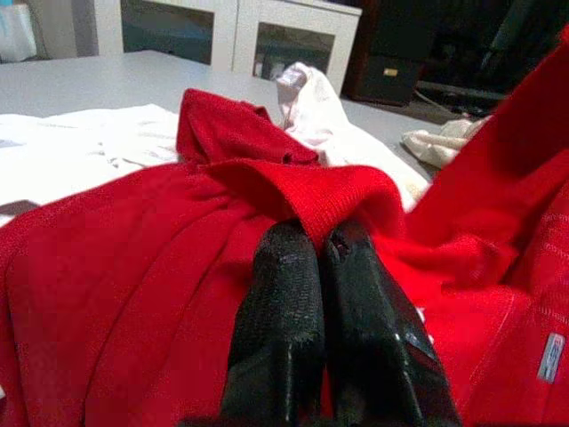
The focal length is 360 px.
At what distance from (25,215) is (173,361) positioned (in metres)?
0.158

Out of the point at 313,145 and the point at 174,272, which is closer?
the point at 174,272

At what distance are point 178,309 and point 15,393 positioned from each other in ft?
0.320

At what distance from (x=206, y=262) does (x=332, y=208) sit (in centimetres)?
10.5

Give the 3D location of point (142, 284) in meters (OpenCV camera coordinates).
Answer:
(-0.066, 0.032, 0.165)

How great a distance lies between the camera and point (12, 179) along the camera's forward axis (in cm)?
28.5

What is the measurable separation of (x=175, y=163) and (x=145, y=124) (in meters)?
0.167

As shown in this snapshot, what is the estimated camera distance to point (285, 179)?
0.087 meters

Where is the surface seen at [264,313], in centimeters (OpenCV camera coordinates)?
(-0.4, 1.7, 6.1)

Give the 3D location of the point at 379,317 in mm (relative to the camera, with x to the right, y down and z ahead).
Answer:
(15, 17, 60)

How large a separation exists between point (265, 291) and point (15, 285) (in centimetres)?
18.3

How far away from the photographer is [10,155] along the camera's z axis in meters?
0.314

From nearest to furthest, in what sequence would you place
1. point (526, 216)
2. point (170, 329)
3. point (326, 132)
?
point (170, 329), point (526, 216), point (326, 132)

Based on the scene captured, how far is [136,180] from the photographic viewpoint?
274 mm

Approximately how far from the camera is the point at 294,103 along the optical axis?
16.38 inches

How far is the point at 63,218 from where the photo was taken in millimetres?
221

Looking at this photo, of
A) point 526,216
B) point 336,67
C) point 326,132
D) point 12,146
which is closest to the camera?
point 526,216

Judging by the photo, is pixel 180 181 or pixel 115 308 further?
pixel 180 181

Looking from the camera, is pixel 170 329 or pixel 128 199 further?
pixel 128 199

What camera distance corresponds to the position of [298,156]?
0.311 metres

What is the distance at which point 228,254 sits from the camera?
17.1 cm

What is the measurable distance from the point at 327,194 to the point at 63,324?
14.7 cm

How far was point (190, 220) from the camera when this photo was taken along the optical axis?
200 millimetres
